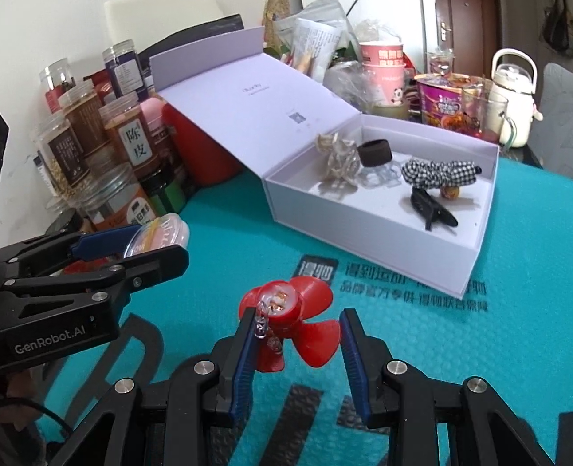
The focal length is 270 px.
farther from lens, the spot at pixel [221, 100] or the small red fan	The spot at pixel [221, 100].
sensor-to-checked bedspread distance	No checked bedspread visible.
